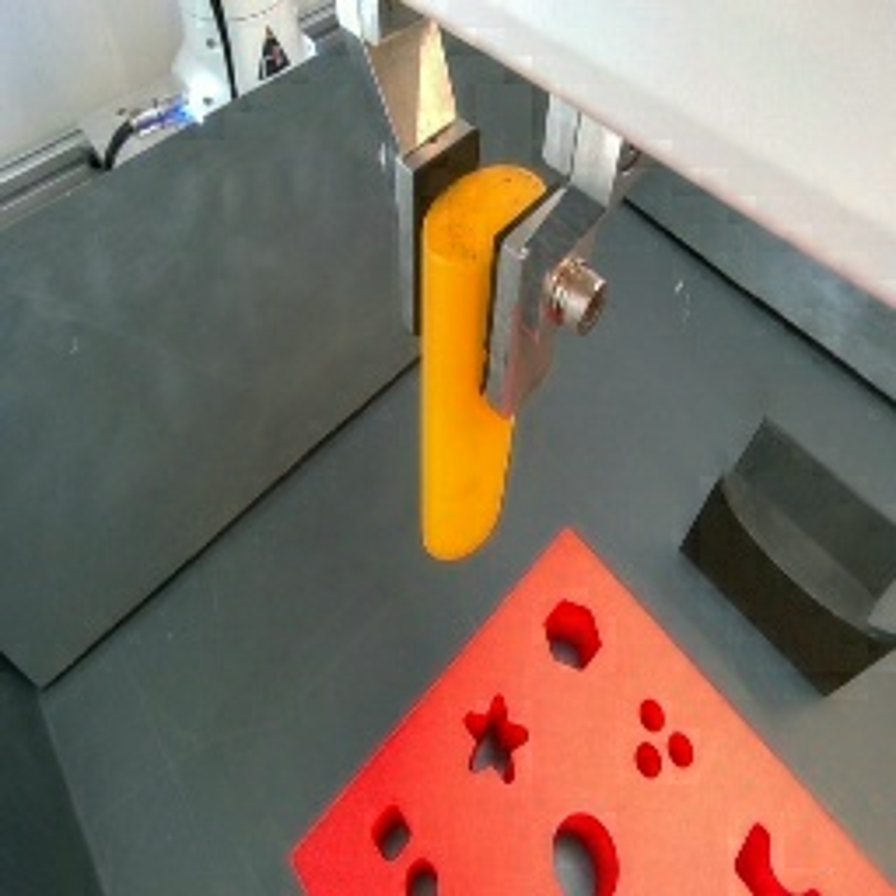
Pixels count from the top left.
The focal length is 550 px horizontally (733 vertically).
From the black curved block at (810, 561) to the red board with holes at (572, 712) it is 9.0 inches.
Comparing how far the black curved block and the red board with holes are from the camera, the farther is the black curved block.
